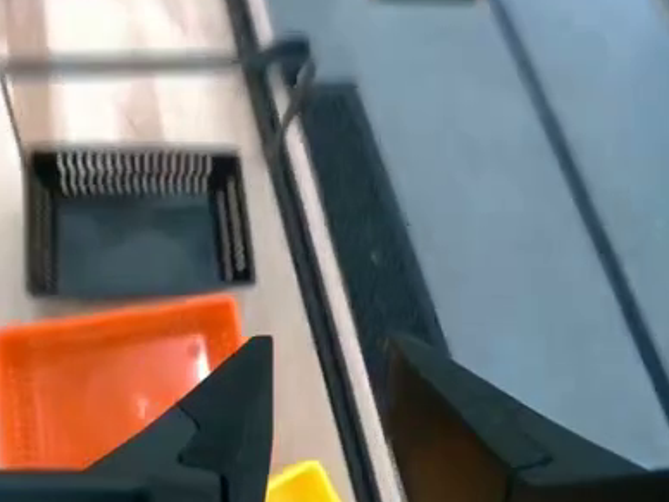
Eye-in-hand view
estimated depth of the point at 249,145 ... 22.2 inches
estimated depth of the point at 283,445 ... 16.8 inches
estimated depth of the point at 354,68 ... 71.1 inches
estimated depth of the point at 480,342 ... 63.1 inches
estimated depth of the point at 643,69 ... 92.5 inches
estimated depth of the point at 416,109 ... 72.3 inches
